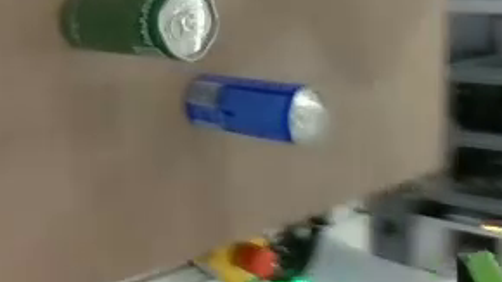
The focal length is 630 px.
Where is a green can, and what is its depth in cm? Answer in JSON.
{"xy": [134, 21], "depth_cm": 42.9}
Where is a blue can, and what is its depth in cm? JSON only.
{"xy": [255, 108], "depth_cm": 55.5}
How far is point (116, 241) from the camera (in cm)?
57.5
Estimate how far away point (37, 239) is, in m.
0.503
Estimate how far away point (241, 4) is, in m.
0.681
